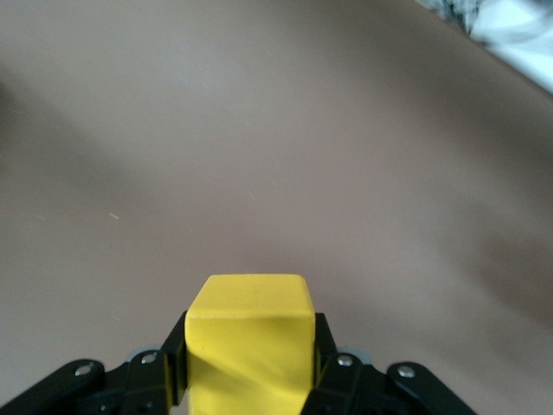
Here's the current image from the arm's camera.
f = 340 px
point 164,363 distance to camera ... 11.6 cm
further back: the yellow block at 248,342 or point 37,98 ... point 37,98
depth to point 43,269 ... 46.2 cm
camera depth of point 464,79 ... 41.8 cm
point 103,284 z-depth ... 46.3 cm
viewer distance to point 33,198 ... 45.0 cm
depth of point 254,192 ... 44.3 cm
